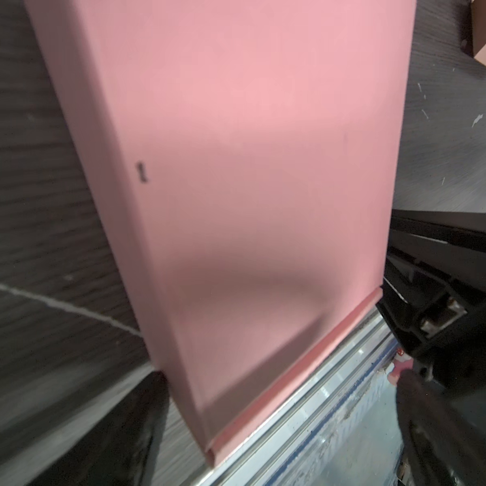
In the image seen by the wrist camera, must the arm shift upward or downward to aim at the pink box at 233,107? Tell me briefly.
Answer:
Go up to aim at the pink box at 233,107.
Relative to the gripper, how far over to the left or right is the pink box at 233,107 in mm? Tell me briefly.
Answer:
Something like 9 mm to the left.
